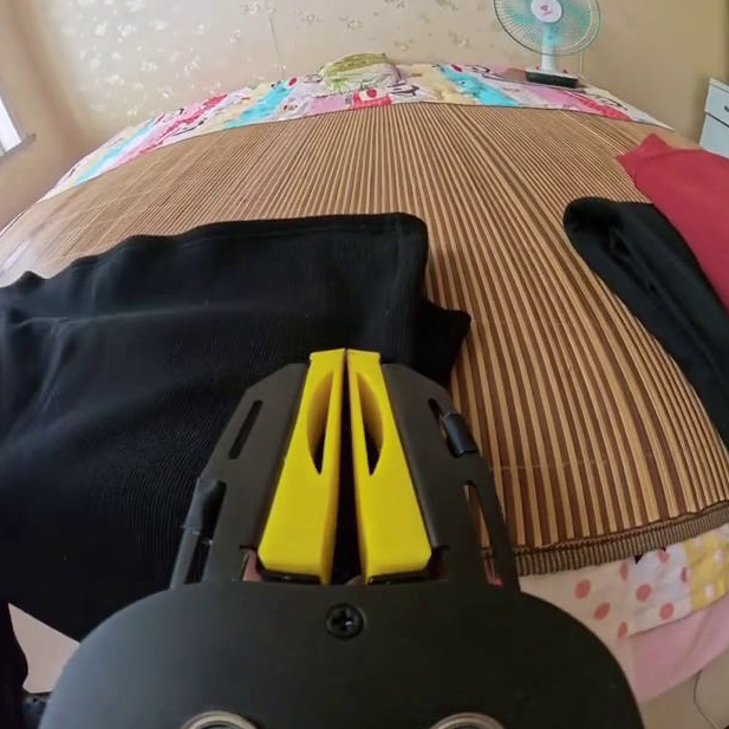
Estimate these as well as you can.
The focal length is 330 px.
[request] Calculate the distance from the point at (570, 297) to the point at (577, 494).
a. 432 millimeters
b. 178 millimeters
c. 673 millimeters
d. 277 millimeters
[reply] b
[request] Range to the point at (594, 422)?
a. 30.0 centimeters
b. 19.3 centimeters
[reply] b
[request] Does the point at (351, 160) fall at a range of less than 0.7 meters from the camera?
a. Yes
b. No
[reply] a
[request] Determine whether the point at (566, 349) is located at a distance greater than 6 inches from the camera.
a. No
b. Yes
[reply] b
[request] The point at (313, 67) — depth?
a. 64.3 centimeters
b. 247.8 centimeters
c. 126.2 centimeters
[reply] c
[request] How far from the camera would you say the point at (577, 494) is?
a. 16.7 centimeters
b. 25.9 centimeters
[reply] a
